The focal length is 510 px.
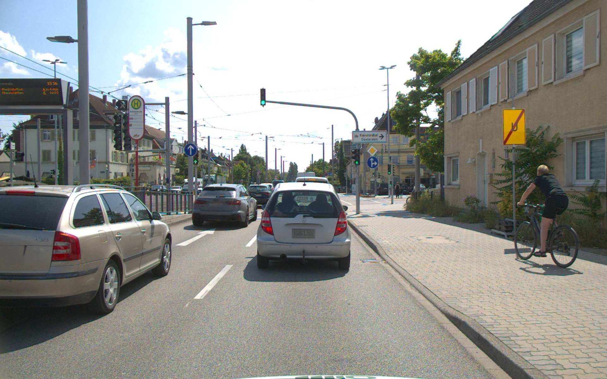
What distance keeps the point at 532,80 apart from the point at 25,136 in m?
80.4

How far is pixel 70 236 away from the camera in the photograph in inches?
203

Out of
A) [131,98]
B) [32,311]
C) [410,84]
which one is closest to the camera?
[32,311]

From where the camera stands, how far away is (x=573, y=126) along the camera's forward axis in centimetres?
1401

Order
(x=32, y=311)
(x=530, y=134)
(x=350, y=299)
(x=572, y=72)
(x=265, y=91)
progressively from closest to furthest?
1. (x=32, y=311)
2. (x=350, y=299)
3. (x=572, y=72)
4. (x=530, y=134)
5. (x=265, y=91)

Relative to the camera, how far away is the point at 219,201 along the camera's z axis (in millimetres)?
17127

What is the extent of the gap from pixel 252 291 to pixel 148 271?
5.95ft

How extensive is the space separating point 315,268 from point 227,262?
5.93ft

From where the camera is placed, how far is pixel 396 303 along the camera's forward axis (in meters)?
6.78

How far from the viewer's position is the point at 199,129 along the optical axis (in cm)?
2403

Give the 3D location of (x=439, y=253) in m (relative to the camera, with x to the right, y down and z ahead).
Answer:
(2.86, 1.40, 11.17)

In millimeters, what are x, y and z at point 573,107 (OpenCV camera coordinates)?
(7266, -2069, 13980)

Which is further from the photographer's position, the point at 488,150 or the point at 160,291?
the point at 488,150

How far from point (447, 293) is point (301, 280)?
2393 millimetres

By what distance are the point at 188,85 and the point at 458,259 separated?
17294 mm

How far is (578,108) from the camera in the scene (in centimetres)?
1373

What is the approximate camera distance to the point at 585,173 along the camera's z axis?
14108 mm

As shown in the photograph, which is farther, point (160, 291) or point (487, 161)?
point (487, 161)

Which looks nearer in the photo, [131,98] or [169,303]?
[169,303]

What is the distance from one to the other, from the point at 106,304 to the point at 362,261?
18.9 ft

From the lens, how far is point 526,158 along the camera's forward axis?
591 inches

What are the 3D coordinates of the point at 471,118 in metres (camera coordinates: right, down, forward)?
(6.89, -2.72, 21.52)

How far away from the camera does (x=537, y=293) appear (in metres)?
6.89
